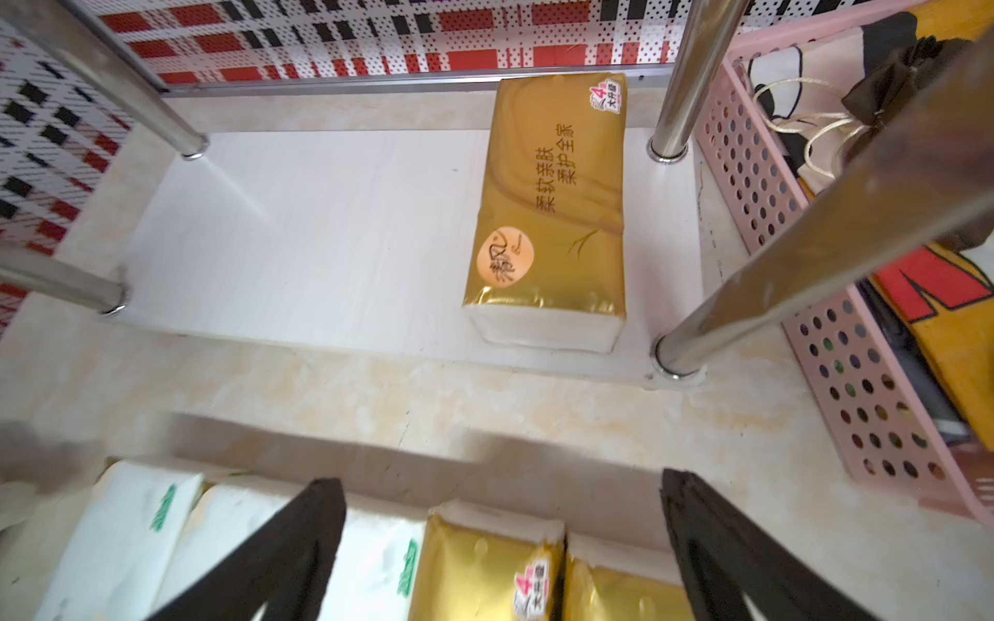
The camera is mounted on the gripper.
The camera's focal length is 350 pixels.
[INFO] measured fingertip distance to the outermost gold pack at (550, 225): 128 mm.
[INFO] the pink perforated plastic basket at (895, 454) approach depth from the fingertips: 87 mm.
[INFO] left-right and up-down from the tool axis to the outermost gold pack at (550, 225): 25 mm right, 41 mm up.
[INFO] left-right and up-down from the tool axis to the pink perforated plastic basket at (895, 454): 234 mm right, 78 mm down.
